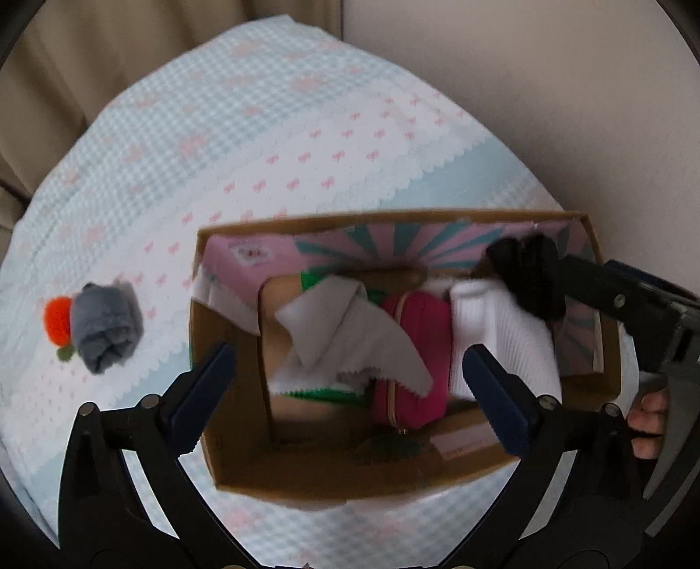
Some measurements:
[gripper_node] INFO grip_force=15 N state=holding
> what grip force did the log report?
15 N
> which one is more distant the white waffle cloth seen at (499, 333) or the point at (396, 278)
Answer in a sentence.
The farther one is the point at (396, 278).
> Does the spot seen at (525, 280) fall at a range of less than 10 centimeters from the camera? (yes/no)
No.
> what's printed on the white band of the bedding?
Small pink bow-like motifs are scattered over the white band.
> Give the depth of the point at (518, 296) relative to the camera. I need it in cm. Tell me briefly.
Approximately 16.1 centimeters.
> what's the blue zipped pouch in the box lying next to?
The zipped pouch is actually pink, and it lies between a pale grey cloth and a white ribbed one.
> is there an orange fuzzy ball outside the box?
yes, there is
